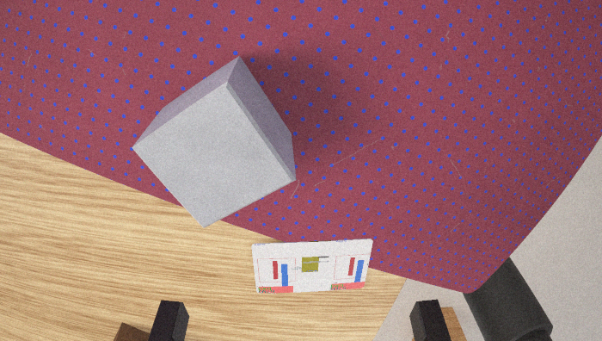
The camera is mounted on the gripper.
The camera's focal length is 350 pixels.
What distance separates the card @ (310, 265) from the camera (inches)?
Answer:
9.8
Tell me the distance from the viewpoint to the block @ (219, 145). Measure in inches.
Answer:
5.4
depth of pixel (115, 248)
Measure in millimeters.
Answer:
232
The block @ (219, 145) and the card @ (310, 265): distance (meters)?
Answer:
0.142
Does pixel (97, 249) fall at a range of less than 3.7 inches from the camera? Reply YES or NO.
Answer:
NO.
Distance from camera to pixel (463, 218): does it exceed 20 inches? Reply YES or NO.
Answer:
NO.
